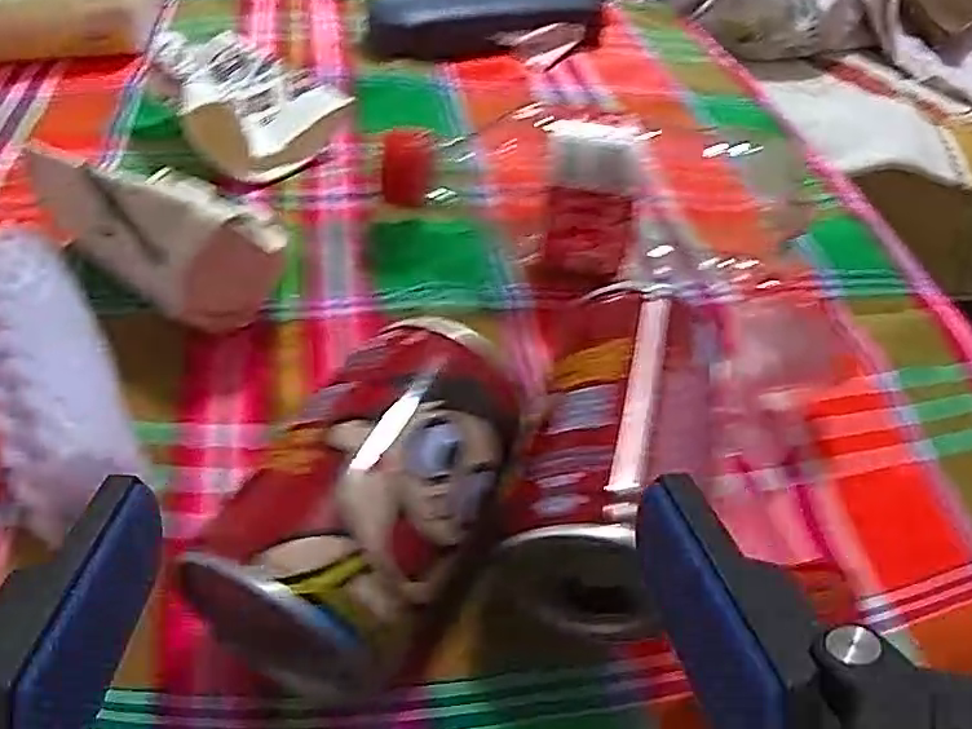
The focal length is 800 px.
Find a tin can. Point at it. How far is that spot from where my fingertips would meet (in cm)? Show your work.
Where the fingertips would meet: pixel (402, 480), depth ≈ 13.1 cm
Tin can: pixel (331, 555), depth ≈ 14.5 cm
Forward = object depth − fingertip depth = 14.5 − 13.1 = 1.4 cm
Right of the fingertips ≈ -1.4 cm
Down from the fingertips ≈ 1.9 cm
Distance = √(forward² + right² + down²) = √(1.4² + (-1.4)² + 1.9²) = 2.7 cm
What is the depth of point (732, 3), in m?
0.68
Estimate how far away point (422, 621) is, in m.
0.16
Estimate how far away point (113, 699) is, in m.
0.16
